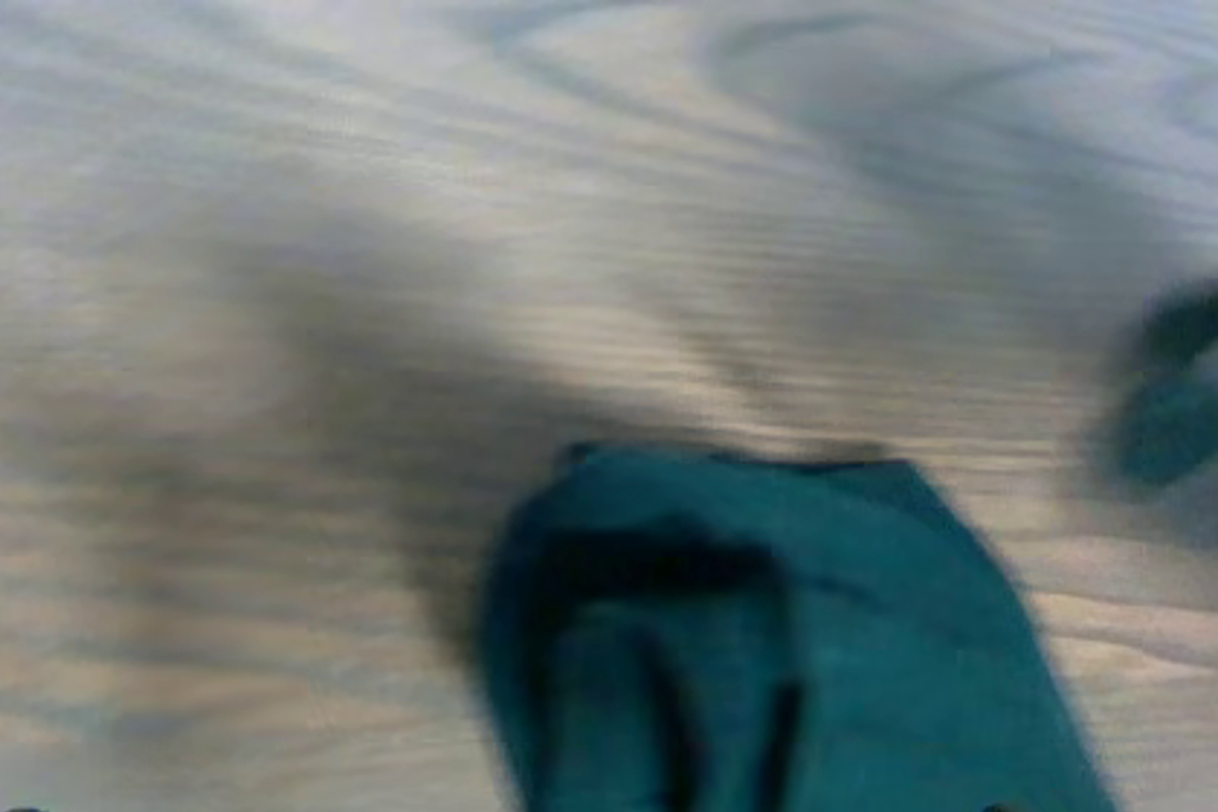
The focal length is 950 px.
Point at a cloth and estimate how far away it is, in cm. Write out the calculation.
Location: (772, 694)
Edge pixels: (498, 735), (1089, 760)
Apparent span = sqrt((1089 - 498)**2 + (760 - 735)**2) = 592 px
Physical span ~ 16.7 cm
Distance = focal length * physical span / apparent span = 950 * 16.7 / 592 = 26.8 cm
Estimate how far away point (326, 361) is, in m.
0.283
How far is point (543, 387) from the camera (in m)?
0.299
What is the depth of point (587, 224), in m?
0.324
